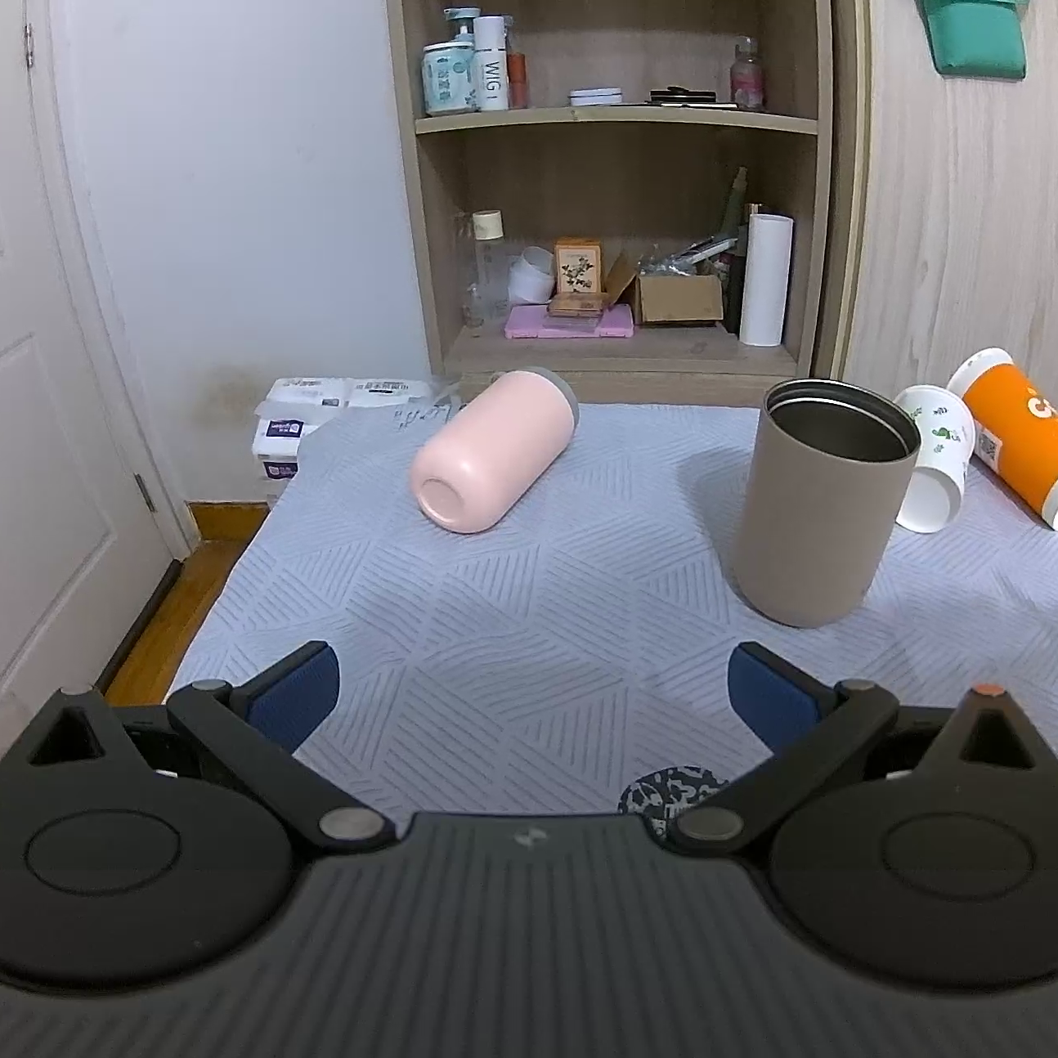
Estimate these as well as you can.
Operator: Counting objects from the left edge of the photo, would the taupe metal-lined cup at (835, 544) be counted before the pink tumbler?
[1] yes
[2] no
Robot: 2
Operator: Suppose something hits the pink tumbler on the side opposite the orange cup at (1034, 451). Does the pink tumbler move right or left in the image?
[1] left
[2] right
Robot: 2
Operator: If the hand sits mid-frame, which side of it, right or left, has more room to spare because of the orange cup at (1034, 451)?
[1] left
[2] right
Robot: 1
